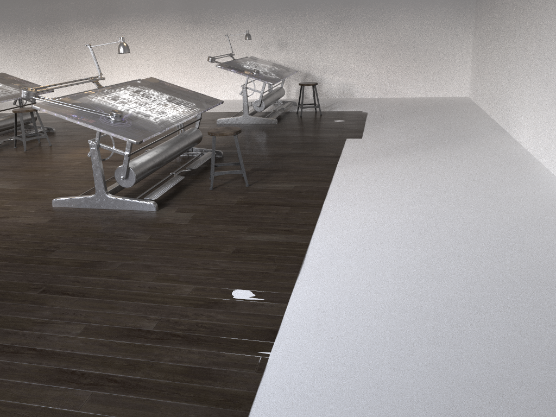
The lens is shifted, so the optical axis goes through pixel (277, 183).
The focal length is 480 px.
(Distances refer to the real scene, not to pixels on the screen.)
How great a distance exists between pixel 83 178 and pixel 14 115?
219cm

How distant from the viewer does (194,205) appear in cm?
407

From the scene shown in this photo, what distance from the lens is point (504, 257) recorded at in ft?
9.72

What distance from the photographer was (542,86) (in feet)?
16.0

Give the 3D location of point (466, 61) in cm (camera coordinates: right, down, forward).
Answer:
(352, -228, 897)

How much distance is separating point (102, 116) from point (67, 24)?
7.76 m

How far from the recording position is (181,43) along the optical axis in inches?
394

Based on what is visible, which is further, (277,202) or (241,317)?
(277,202)

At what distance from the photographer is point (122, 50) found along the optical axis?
15.1ft

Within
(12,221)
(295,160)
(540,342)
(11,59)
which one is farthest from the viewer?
(11,59)

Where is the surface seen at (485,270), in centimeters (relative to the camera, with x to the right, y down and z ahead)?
(121, 51, 281)

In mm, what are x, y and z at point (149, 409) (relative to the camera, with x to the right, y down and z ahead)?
(-505, 887, 1884)

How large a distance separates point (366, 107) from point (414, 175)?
13.2ft

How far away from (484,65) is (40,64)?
30.4 ft

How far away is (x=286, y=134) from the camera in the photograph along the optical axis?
662 centimetres

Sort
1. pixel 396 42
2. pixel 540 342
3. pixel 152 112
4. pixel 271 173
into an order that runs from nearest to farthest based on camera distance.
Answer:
pixel 540 342 → pixel 152 112 → pixel 271 173 → pixel 396 42

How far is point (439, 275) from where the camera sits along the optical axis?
2789mm

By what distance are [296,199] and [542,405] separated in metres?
2.53

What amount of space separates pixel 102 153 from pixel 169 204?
2.30 m

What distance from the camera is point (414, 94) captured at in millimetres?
9353

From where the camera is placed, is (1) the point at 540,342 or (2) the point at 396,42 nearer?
(1) the point at 540,342

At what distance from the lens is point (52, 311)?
259 cm

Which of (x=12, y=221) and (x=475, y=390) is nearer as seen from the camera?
(x=475, y=390)
